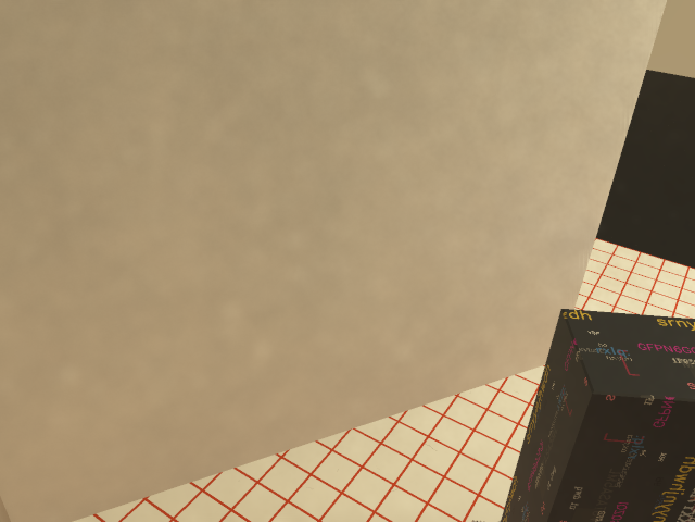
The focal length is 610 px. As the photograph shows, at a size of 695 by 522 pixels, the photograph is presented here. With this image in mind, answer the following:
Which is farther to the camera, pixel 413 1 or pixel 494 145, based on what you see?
pixel 494 145

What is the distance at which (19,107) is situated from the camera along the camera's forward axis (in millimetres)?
299

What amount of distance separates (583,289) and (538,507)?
501 millimetres

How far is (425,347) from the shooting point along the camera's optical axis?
1.712ft

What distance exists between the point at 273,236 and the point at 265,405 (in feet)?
0.492

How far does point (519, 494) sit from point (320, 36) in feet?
0.887

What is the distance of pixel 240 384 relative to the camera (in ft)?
1.486

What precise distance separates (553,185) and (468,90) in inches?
5.08

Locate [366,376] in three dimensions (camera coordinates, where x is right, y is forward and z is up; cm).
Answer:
(1.6, 50.9, -9.7)

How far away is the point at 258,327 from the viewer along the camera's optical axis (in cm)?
43.3

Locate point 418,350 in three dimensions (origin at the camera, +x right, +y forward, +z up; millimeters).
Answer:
(61, 520, -77)

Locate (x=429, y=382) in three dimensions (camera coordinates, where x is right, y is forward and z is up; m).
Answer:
(0.074, 0.549, -0.110)

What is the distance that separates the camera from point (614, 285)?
745mm

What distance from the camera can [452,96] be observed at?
0.402 m

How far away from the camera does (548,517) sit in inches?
10.42

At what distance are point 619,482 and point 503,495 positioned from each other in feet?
0.831

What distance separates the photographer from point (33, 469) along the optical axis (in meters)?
0.413

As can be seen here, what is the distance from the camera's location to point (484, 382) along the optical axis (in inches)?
23.11

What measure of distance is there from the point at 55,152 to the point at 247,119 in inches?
4.01
